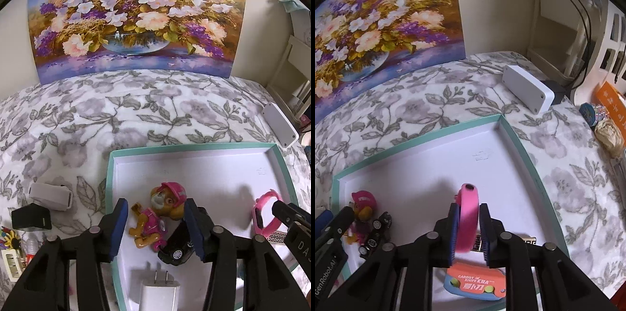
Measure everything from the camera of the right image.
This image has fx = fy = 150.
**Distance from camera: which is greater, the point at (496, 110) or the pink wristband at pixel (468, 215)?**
point at (496, 110)

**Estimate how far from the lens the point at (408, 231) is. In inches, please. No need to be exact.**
6

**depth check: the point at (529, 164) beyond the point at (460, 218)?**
yes

